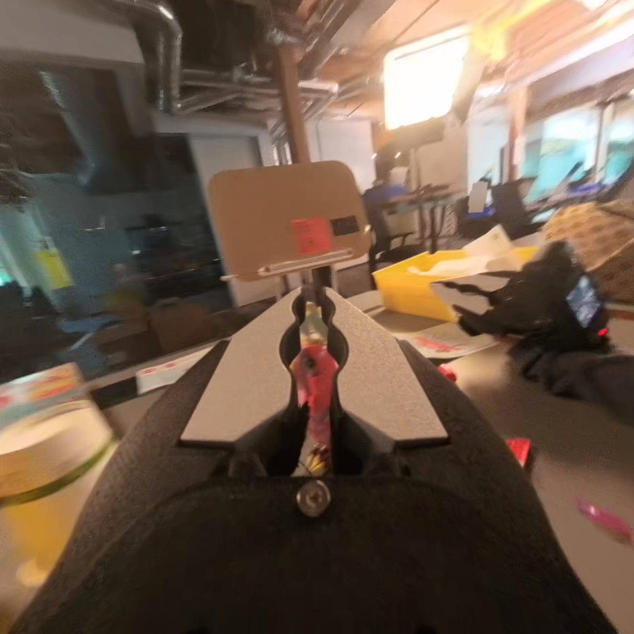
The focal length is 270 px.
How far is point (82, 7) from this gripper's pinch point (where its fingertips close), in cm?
332.1

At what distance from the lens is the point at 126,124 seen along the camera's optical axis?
359.8 cm

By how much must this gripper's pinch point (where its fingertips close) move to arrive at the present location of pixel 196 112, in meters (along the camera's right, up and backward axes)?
(-1.551, 2.624, -3.274)

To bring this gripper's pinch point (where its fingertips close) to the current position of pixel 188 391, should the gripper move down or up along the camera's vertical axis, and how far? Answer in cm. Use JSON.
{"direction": "down", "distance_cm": 3.6}

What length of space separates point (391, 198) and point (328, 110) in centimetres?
345.4

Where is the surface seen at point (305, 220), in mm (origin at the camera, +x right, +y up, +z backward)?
(-26, 217, -596)

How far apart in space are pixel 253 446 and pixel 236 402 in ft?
0.044

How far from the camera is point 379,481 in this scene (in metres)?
0.053

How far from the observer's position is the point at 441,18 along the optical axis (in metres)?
3.609

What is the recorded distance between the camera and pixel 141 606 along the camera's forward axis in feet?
0.126

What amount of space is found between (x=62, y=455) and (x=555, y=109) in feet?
23.792

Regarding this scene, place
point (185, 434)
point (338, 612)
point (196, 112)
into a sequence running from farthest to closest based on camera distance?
point (196, 112) → point (185, 434) → point (338, 612)

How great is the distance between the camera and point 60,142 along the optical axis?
12.621 feet

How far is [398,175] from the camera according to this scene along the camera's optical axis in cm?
226.0

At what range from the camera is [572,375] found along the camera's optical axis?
28.1 cm

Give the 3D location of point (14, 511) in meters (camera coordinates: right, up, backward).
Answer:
(-0.217, -0.139, -0.190)

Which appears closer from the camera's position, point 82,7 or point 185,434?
point 185,434

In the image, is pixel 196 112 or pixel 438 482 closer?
pixel 438 482

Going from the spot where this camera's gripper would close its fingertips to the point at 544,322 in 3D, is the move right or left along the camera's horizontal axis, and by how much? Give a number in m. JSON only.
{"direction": "right", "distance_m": 0.241}

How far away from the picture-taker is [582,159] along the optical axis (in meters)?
4.450

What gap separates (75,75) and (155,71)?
92.9 centimetres

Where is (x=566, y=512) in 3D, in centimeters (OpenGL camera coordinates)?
(17.7, -14.0, -19.0)

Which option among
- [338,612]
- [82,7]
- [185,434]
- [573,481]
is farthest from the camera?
[82,7]

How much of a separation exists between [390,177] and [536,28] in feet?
16.020

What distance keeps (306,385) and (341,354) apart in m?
0.133

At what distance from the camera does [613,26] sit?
11.666 ft

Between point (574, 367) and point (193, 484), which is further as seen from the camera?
point (574, 367)
